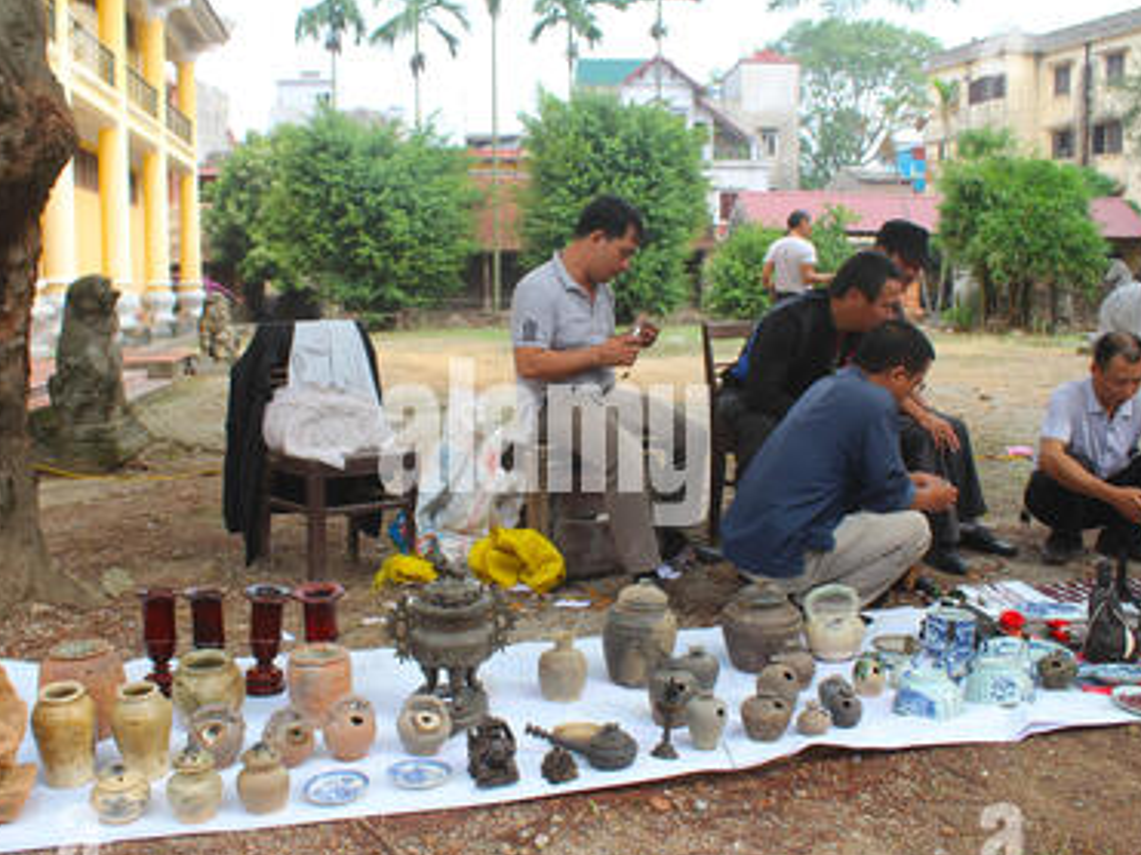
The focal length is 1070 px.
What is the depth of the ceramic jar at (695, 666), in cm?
319.3
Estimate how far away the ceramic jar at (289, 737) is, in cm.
278.1
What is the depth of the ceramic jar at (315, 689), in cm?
302.0
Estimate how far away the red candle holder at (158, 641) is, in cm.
322.9
